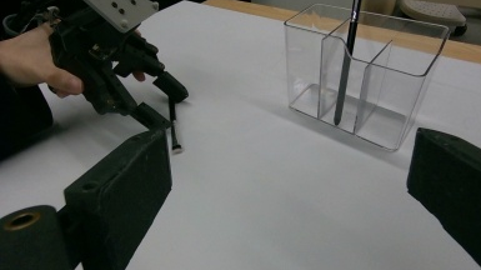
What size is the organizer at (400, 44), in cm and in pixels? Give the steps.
Real size ≈ 12.7 cm
Edge pixels: (285, 34), (424, 91)
Apparent size = sqrt((424 - 285)^2 + (91 - 34)^2) = 150 px
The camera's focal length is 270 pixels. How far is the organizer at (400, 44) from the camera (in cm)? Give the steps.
Depth = focal length * real size / apparent size = 270 * 12.7 / 150 = 22.9 cm
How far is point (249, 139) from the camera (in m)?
0.288
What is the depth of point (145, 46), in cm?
30.7
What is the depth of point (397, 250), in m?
0.192
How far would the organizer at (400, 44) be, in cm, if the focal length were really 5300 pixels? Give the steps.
Depth = focal length * real size / apparent size = 5300 * 12.7 / 150 = 448.7 cm
